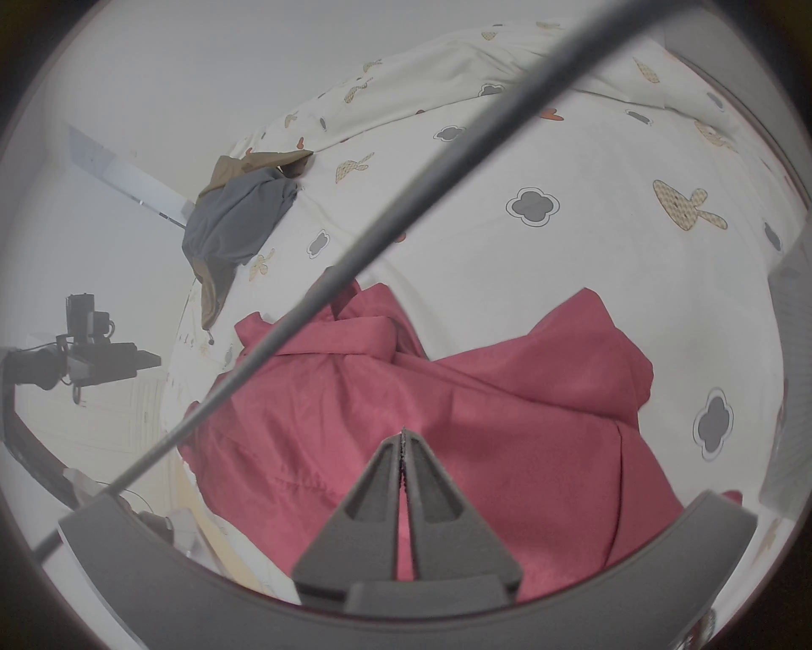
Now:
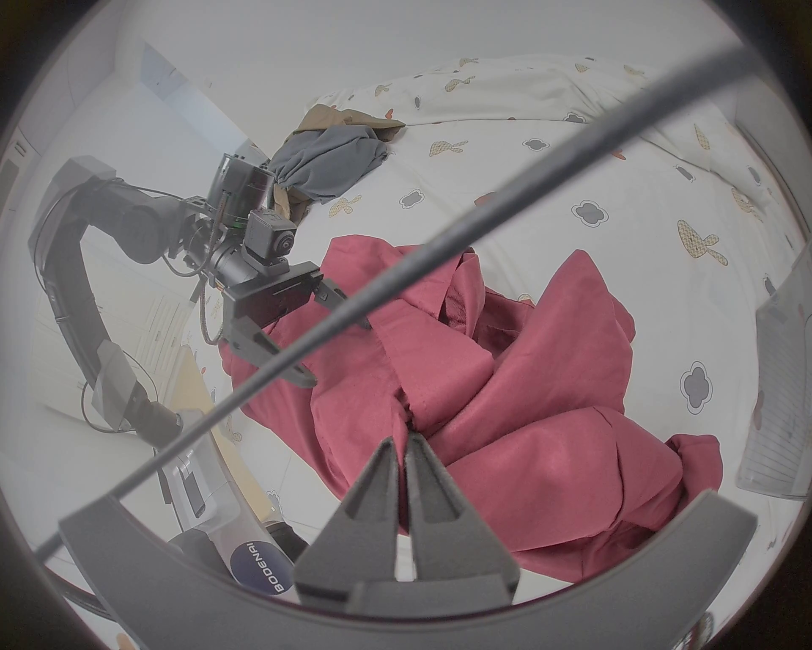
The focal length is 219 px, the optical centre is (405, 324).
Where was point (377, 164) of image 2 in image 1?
[287, 206]
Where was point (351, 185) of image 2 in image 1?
[266, 238]
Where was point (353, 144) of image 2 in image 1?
[255, 193]
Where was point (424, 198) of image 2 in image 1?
[329, 240]
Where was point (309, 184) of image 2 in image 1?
[223, 249]
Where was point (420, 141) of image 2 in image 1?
[327, 168]
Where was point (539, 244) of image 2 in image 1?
[467, 273]
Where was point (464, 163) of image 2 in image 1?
[370, 181]
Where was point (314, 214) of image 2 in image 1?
[238, 279]
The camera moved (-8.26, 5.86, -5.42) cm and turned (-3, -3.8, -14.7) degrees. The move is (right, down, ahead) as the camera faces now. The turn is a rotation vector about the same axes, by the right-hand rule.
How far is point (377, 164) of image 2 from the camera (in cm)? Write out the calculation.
Match in image 1: (287, 206)
Lens distortion: too large to triangulate
Depth by eye ≈ 45.3 cm
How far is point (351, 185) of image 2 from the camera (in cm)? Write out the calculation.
Match in image 1: (266, 238)
Lens distortion: too large to triangulate
Depth by eye ≈ 46.2 cm
